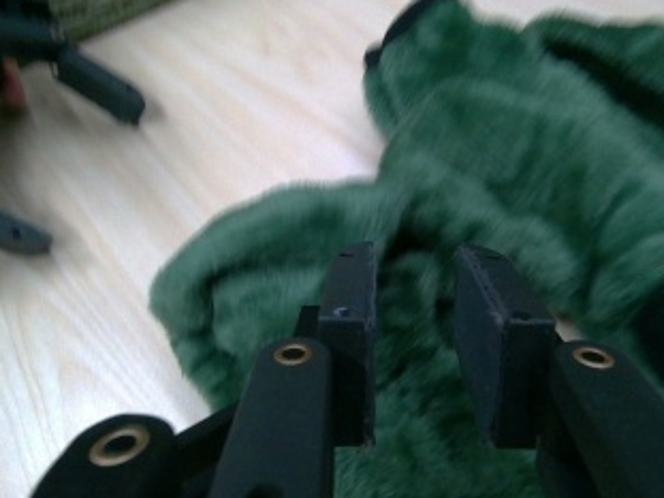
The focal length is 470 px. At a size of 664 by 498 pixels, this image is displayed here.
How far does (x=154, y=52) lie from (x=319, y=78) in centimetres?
11.0

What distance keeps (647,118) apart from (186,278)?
7.62 inches

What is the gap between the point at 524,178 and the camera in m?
0.150

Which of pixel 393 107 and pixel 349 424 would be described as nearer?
pixel 349 424

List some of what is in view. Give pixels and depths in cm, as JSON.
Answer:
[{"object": "fuzzy cloth", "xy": [577, 172], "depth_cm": 14.1}]

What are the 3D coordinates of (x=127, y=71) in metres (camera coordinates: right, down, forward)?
(-0.121, -0.105, 0.284)

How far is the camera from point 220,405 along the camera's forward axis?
153 millimetres

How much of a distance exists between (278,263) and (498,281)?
0.078 m

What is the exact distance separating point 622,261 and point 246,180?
161 millimetres

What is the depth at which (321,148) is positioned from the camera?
228 millimetres

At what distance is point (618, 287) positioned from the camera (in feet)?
0.431

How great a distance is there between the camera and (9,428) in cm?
17.7

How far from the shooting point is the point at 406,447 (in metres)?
0.119

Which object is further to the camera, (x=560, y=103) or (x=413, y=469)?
(x=560, y=103)

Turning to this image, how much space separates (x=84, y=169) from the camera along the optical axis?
24.4 cm

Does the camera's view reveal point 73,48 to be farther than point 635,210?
Yes

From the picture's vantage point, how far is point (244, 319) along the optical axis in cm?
14.0

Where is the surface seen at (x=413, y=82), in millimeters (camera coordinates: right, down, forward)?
(33, -67, 184)
